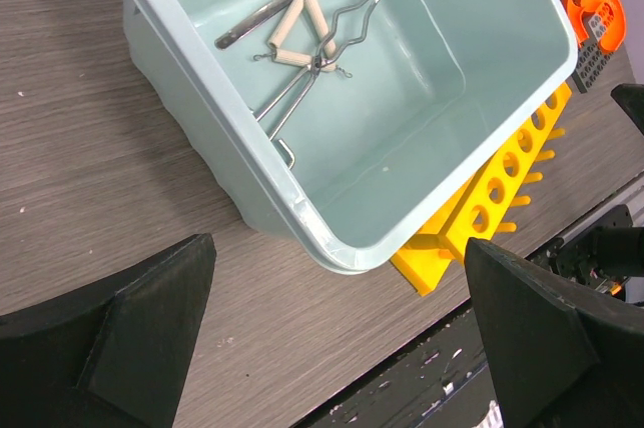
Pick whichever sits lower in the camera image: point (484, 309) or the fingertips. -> point (484, 309)
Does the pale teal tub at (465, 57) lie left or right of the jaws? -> right
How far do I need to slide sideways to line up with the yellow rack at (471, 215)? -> right by 101 millimetres
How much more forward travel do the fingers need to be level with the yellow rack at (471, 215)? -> approximately 117 millimetres
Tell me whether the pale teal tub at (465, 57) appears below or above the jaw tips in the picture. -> above
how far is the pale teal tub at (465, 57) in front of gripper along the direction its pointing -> approximately 276 millimetres
